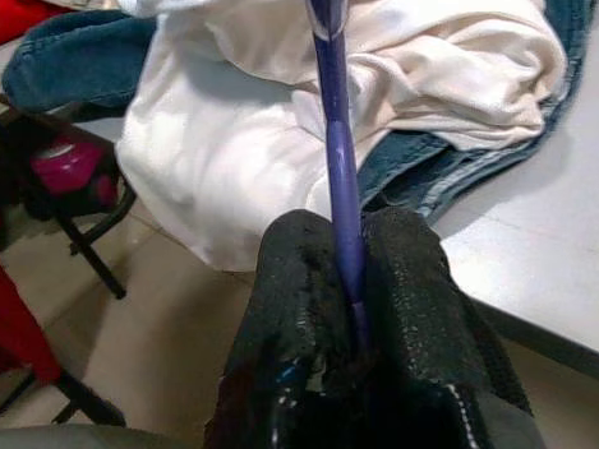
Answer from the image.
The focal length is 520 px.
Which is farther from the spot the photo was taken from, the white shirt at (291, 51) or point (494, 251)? the white shirt at (291, 51)
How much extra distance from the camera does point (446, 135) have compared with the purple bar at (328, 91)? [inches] 5.4 inches
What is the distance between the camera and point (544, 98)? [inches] 9.6 inches
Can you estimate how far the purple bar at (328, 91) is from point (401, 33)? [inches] 6.0 inches
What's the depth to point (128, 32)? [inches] 12.7 inches
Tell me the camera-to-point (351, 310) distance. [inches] 3.1 inches
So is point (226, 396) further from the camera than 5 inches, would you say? nope
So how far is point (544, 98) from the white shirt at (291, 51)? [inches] 4.9 inches
